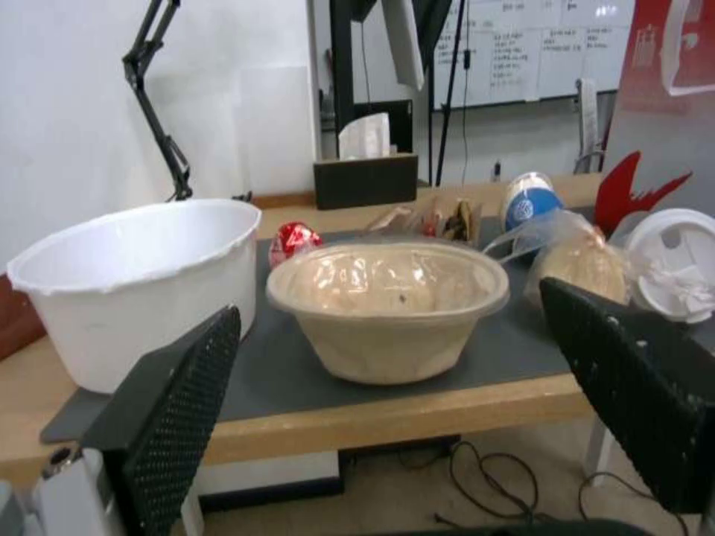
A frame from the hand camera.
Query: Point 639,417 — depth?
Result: Around 8.3 cm
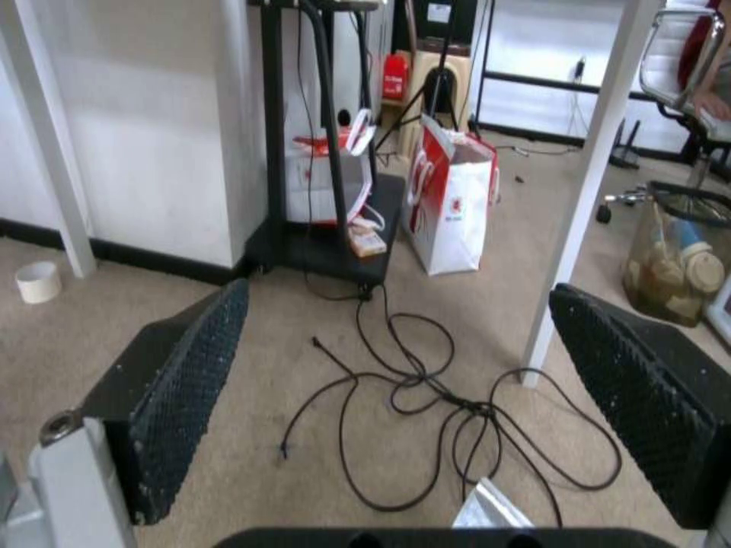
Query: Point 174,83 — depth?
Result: Around 88.6 cm
